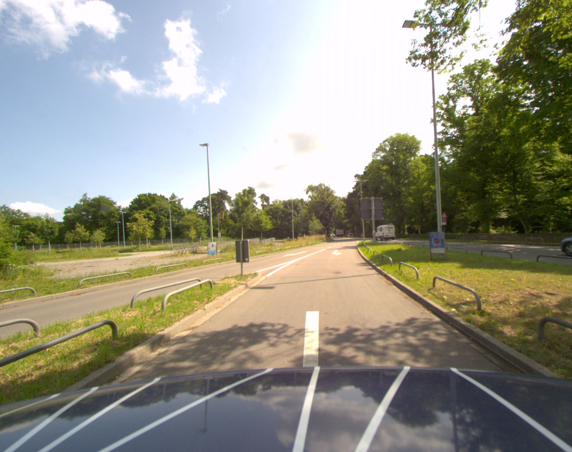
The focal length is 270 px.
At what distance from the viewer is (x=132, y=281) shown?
1140 centimetres

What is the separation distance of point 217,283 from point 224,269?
4694 mm

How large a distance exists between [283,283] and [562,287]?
729 cm

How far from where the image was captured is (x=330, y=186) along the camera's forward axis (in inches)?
2550

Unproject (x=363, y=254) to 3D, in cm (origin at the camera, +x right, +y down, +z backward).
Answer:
(520, 188, -1696)

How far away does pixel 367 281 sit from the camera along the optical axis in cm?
868

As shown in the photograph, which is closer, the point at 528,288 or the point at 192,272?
the point at 528,288

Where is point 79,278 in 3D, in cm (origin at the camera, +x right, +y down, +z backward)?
(-970, 253, -1396)

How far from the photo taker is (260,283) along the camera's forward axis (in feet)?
29.7

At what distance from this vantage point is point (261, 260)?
18.2m

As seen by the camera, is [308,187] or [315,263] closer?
[315,263]

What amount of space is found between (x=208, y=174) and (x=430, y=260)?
53.5ft

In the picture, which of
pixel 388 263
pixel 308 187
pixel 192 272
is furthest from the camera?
pixel 308 187

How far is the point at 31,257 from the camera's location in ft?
53.5

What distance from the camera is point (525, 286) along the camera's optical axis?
561 cm

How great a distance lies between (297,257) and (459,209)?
2833cm

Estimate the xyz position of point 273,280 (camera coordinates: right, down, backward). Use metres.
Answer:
(-0.37, 1.94, -9.53)

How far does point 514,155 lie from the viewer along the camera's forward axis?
21.4 meters

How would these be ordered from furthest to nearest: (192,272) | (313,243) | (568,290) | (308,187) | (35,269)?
(308,187) → (313,243) → (35,269) → (192,272) → (568,290)

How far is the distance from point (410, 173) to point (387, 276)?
50.9 m

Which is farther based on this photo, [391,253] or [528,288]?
[391,253]

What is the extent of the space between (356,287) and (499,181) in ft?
84.7

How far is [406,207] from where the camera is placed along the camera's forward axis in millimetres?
50751
